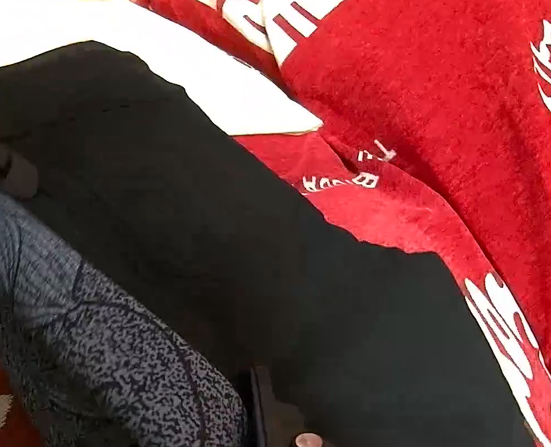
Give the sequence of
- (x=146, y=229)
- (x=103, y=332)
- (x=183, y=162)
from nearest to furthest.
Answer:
1. (x=103, y=332)
2. (x=146, y=229)
3. (x=183, y=162)

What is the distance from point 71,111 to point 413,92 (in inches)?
15.15

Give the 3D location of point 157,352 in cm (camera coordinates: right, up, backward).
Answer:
(-3.1, -3.3, -8.2)

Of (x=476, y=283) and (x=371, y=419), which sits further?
(x=476, y=283)

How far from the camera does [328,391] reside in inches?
4.94

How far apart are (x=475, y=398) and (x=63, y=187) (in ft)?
0.77

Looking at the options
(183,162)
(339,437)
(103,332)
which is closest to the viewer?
(103,332)

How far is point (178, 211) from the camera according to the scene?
16.2cm

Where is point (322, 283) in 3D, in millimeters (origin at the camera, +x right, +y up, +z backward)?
(23, -29, -166)

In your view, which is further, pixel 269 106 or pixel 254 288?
pixel 269 106

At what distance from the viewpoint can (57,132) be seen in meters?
0.15

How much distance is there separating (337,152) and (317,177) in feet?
0.32

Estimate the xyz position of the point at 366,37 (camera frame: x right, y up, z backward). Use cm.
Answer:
(13.0, 25.9, -41.0)

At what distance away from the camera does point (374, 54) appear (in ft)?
1.34

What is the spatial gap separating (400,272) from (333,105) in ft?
1.08

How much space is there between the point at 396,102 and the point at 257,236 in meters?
0.33

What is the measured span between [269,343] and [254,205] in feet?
0.26

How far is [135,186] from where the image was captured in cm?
16.0

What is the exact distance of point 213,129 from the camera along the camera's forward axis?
0.717ft

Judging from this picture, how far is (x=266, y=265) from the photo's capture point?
0.16m

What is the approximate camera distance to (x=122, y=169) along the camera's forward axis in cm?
16.3

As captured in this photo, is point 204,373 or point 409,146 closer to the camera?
point 204,373

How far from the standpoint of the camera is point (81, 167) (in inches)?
5.91
